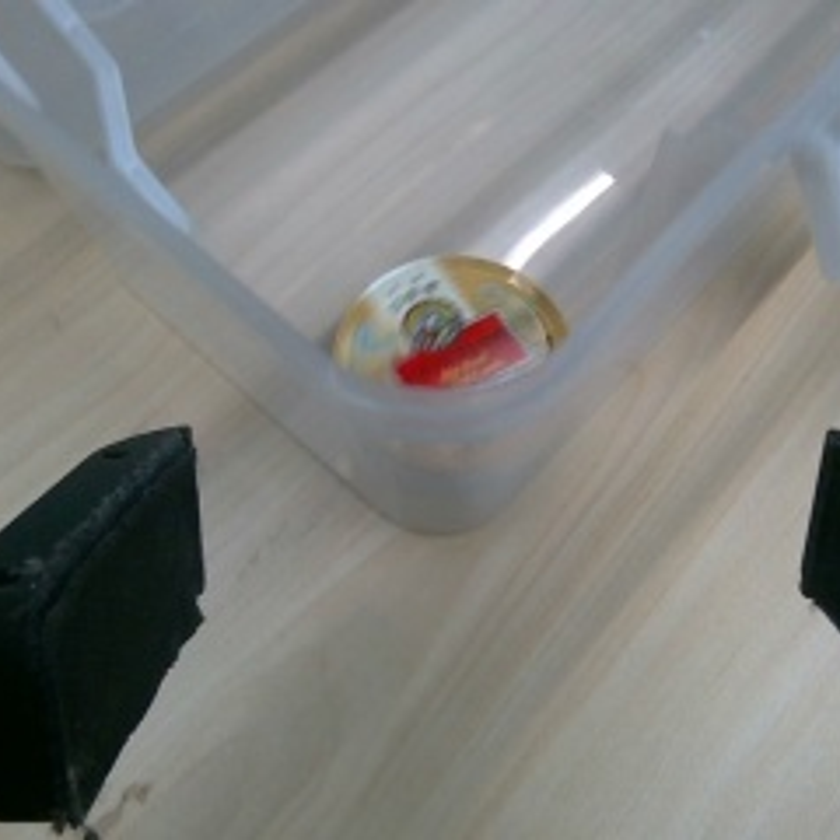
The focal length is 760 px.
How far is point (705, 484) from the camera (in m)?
0.234
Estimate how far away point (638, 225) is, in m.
0.273
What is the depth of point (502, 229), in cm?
27.3
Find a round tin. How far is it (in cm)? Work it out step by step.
Pixel: (456, 323)
Edges: (341, 322), (565, 322)
Span in pixels = 565 - 341 = 224 px
Actual span: about 7.3 cm
Depth = focal length * actual span / span in pixels = 760 * 7.3 / 224 = 24.8 cm
